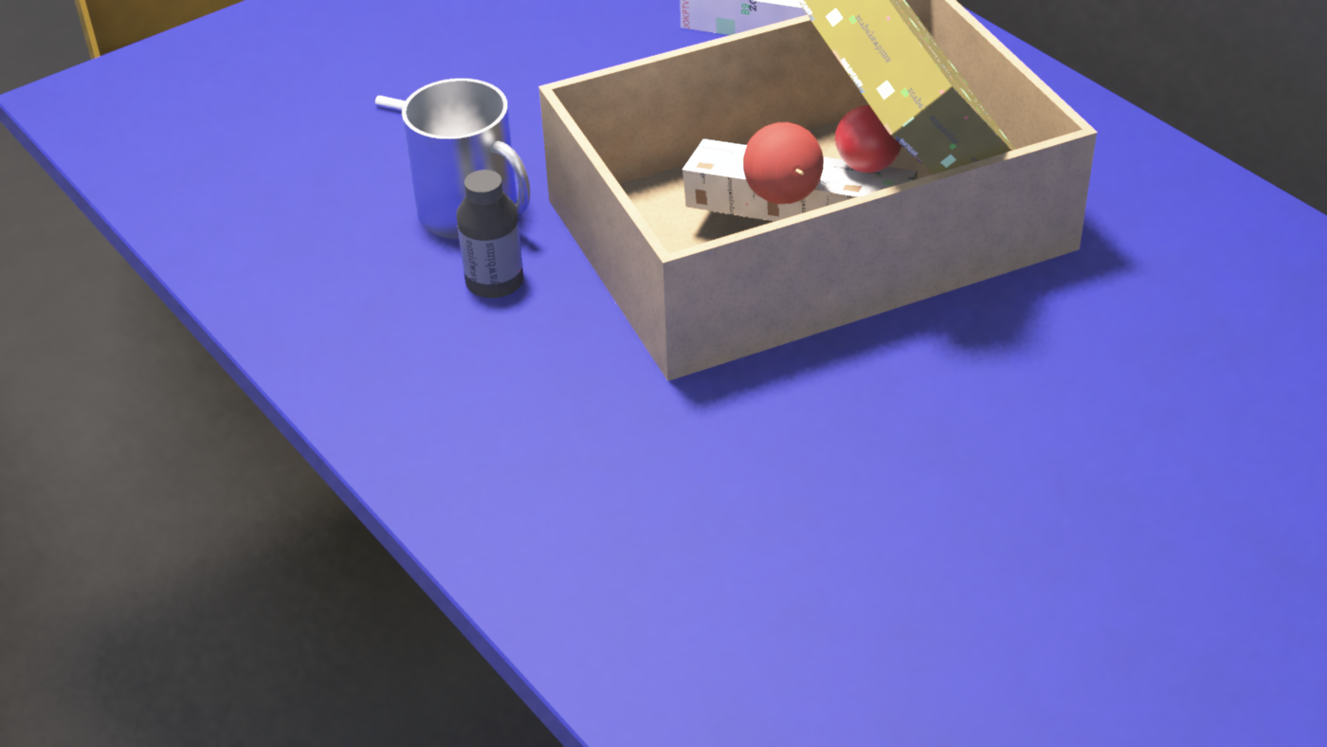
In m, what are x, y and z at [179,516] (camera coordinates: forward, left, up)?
(2.452, 0.632, -0.186)

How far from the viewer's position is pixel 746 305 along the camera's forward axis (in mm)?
1463

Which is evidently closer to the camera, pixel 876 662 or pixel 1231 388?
pixel 876 662

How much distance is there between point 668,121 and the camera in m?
1.65

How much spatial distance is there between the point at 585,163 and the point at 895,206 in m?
0.25

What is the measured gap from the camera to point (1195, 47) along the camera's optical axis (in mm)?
1821

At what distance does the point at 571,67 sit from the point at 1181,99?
60.7cm

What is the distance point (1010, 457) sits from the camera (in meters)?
1.41

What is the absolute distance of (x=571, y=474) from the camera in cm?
140.7

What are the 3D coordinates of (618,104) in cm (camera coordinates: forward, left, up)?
(161.3, 3.9, 23.1)

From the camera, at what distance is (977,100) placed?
1.55m

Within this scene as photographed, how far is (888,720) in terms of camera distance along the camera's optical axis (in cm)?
123.1

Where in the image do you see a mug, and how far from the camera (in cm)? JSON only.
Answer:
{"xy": [460, 154], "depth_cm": 156.1}

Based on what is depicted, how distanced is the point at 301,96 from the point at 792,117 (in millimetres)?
472

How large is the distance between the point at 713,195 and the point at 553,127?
0.478 ft

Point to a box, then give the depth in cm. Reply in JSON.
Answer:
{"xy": [908, 81], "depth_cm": 141.1}

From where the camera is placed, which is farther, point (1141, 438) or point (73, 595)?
point (73, 595)

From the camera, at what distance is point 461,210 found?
4.995ft

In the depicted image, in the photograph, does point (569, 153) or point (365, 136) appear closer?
point (569, 153)
